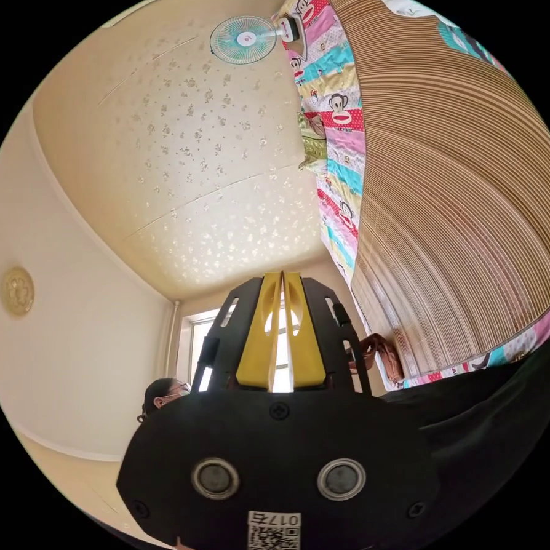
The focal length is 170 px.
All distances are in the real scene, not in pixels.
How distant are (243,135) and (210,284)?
4.986ft

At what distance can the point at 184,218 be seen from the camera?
124.0 centimetres

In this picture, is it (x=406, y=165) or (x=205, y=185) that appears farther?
(x=205, y=185)

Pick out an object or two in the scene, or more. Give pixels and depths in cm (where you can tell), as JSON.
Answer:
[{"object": "cartoon-print sheet", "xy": [334, 136], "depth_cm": 59.8}, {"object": "mat", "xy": [463, 192]}, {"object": "fan", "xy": [242, 38]}]

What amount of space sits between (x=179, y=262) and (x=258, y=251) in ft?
2.664

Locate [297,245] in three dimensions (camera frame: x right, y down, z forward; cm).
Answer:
(20.6, -27.4, 156.4)

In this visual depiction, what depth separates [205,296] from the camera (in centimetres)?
204.1

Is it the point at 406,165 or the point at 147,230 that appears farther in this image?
the point at 147,230

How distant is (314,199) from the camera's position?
3.988ft

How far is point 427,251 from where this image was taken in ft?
1.074

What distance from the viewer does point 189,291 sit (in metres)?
1.965

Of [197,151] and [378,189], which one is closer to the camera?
[378,189]

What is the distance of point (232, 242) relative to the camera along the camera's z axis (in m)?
1.466

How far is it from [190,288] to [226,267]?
60.6 cm

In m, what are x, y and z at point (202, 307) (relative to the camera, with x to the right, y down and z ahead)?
(-0.894, 0.393, 1.989)

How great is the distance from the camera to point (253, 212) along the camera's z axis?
4.164 feet

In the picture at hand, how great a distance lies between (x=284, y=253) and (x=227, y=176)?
850mm

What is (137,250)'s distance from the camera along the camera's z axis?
4.581 feet
